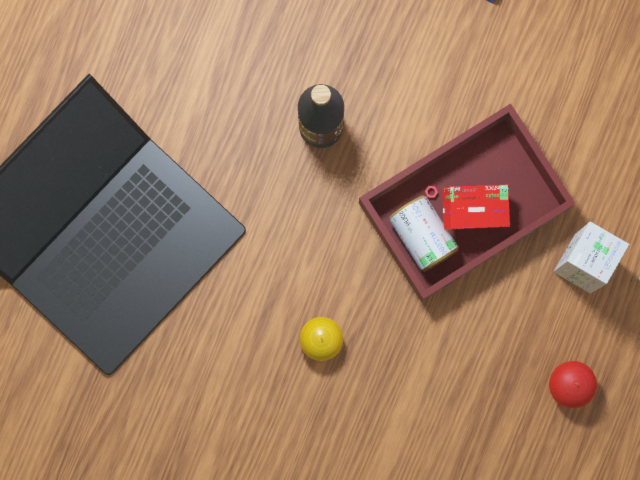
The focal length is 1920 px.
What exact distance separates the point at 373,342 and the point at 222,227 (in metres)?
0.322

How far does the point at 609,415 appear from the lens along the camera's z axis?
3.229 meters

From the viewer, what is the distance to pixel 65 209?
10.589ft

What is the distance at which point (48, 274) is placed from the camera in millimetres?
3245

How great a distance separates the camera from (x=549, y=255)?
3259mm

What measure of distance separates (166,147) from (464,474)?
0.751 metres

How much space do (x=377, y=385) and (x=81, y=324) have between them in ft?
1.675

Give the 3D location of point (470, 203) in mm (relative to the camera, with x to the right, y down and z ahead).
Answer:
(250, -61, 3178)

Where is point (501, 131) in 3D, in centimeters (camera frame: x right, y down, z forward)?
(31.1, -18.6, 327.9)

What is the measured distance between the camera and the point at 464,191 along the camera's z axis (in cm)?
317.5

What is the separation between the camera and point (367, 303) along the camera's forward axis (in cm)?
325.1

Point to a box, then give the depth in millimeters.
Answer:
(591, 258), 3067 millimeters

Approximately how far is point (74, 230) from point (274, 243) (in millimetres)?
340

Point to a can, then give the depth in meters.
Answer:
(423,233), 3.186 meters

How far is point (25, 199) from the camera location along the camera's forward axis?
3.155 metres

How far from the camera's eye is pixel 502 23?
130.00 inches
